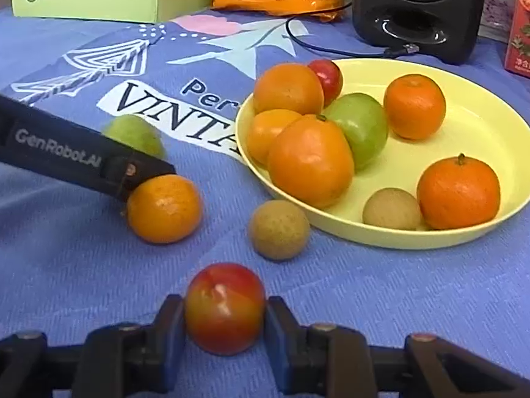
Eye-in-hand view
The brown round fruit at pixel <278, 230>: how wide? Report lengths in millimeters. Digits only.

27

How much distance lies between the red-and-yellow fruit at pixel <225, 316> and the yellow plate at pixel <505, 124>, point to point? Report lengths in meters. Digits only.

0.235

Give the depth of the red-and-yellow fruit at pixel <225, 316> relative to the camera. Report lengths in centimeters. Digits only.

12.7

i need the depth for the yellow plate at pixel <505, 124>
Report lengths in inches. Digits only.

9.9

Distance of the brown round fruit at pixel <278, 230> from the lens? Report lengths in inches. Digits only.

7.3

